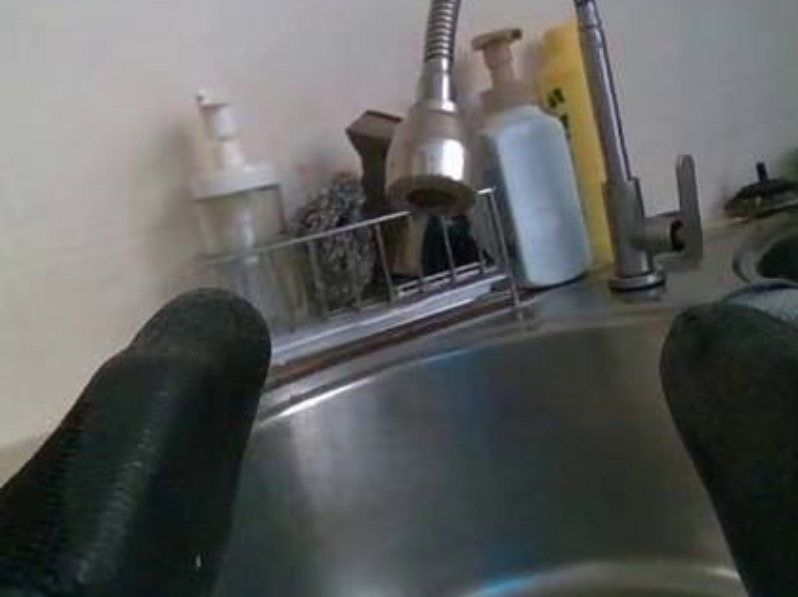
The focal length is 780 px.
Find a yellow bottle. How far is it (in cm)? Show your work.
Location: (562, 75)
Edges: (551, 29), (599, 265)
Size in the image = √((599 − 551)² + (265 − 29)²) = 241 px
Physical size ≈ 18.8 cm
Distance = focal length × physical size / size in the image = 780 × 18.8 / 241 = 60.8 cm
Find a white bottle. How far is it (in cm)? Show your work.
Location: (524, 145)
Edges: (497, 31), (555, 284)
Size in the image = √((555 − 497)² + (284 − 31)²) = 260 px
Physical size ≈ 19.1 cm
Distance = focal length × physical size / size in the image = 780 × 19.1 / 260 = 57.3 cm
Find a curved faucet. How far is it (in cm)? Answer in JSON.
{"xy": [432, 159], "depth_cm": 32.2}
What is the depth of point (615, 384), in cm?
48.7
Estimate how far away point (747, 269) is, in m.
0.539
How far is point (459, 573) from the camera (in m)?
0.487
